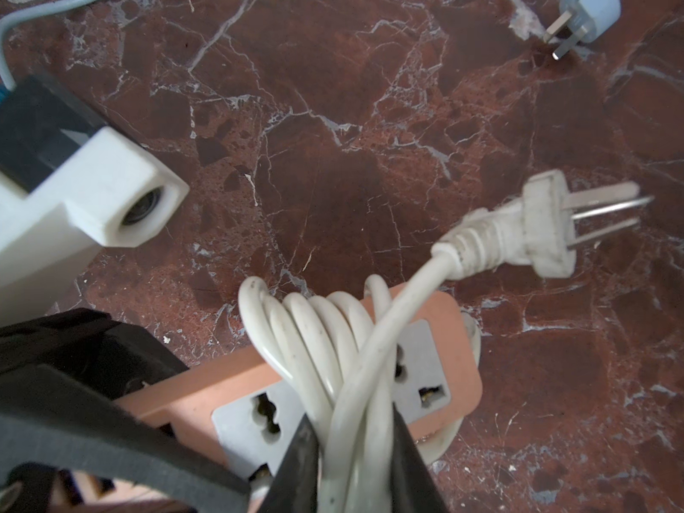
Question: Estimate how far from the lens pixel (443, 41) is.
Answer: approx. 22.9 cm

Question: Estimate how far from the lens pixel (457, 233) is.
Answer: approx. 9.5 cm

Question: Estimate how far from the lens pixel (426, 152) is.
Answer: approx. 22.2 cm

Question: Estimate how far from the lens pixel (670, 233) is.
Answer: approx. 19.6 cm

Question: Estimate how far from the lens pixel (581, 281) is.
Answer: approx. 20.0 cm

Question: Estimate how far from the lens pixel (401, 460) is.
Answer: approx. 7.1 cm

